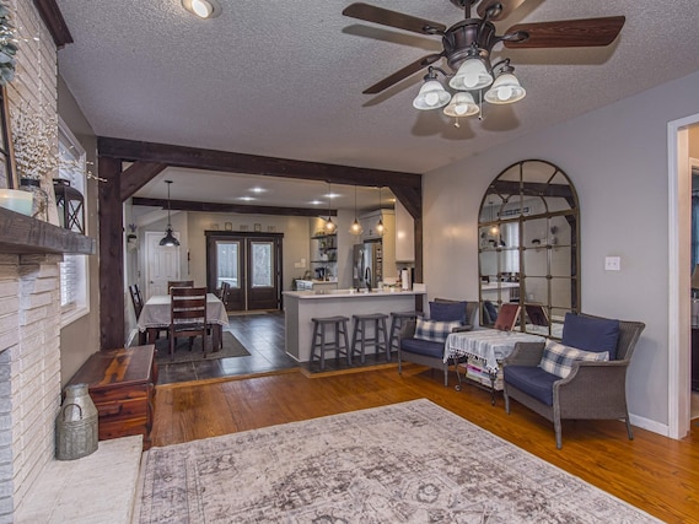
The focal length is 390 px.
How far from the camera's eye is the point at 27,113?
173 centimetres

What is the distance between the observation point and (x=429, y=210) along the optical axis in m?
5.67

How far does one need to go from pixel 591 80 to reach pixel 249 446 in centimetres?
367

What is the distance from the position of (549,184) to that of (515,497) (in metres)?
2.89

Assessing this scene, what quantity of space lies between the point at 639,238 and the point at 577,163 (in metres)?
0.89

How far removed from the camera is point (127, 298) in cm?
642

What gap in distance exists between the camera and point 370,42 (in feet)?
7.65

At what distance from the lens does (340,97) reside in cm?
311

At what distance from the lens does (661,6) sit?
6.66 feet

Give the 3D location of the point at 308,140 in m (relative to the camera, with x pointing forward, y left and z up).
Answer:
(4.16, 0.43, 1.30)

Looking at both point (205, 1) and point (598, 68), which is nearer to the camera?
point (205, 1)

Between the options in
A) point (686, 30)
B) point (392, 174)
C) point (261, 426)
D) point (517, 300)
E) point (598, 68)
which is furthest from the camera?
point (392, 174)

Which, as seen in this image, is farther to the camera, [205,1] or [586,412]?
[586,412]

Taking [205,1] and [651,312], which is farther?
[651,312]

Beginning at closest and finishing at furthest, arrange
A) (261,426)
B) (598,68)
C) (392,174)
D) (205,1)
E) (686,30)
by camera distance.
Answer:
(205,1), (686,30), (598,68), (261,426), (392,174)

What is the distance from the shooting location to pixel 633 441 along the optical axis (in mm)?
2902

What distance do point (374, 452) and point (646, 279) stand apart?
251cm

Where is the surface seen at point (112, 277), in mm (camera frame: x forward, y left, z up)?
(3996, 2422, -161)

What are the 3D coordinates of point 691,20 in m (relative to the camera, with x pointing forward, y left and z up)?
(2.15, -1.88, 1.34)

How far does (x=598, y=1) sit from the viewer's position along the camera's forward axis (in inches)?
78.1

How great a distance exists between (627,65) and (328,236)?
776 cm

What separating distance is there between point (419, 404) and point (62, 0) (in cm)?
376

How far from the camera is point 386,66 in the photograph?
2634 mm
